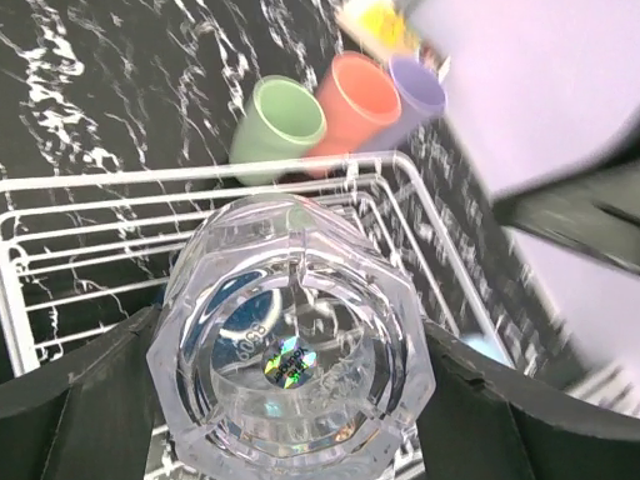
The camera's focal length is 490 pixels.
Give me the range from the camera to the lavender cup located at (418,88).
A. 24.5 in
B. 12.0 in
A.

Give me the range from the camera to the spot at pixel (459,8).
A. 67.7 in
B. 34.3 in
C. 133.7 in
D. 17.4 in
B.

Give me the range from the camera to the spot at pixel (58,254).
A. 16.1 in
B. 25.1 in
A.

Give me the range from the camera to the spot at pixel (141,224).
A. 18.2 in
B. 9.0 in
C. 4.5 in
A.

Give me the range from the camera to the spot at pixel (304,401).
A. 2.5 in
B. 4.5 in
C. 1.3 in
B.

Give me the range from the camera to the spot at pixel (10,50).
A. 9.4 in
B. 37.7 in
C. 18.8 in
C.

